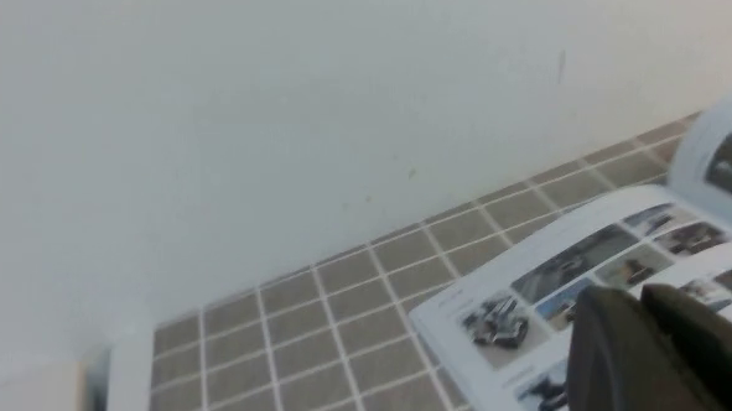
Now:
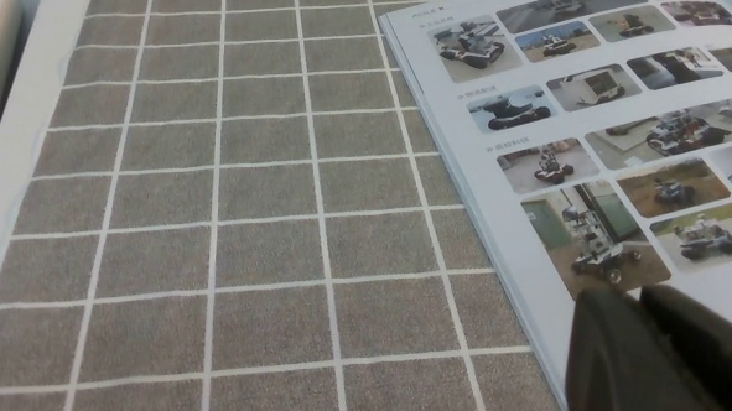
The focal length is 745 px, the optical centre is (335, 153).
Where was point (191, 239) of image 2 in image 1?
out of view
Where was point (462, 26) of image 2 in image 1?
[484, 307]
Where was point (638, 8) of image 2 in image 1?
[633, 250]
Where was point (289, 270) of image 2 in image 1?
out of view
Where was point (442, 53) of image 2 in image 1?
[475, 340]
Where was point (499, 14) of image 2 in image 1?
[513, 286]
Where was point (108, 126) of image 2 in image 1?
out of view
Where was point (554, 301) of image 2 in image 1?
out of view
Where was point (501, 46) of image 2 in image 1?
[524, 321]
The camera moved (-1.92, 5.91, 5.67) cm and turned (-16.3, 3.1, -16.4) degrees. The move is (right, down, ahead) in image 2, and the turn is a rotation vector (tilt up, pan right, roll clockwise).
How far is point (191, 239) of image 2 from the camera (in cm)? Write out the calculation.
In image 1: out of view, so can't triangulate
Estimated depth ≈ 34.2 cm
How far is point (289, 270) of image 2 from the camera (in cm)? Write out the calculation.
In image 1: out of view, so can't triangulate
Estimated depth ≈ 32.7 cm
